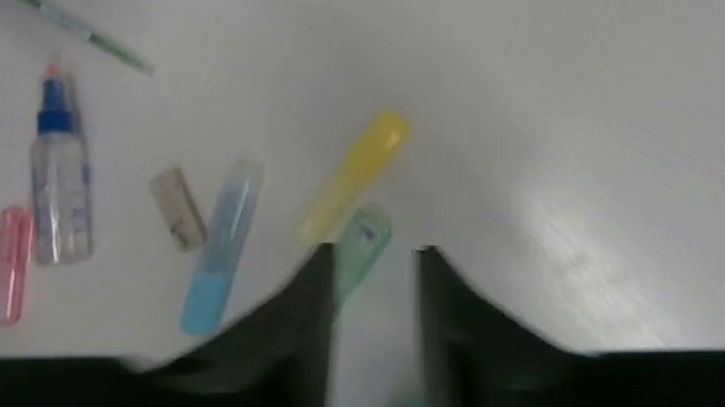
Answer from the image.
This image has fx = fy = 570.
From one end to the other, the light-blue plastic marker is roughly 0.12 m.
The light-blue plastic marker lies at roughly 0.38 m from the camera.
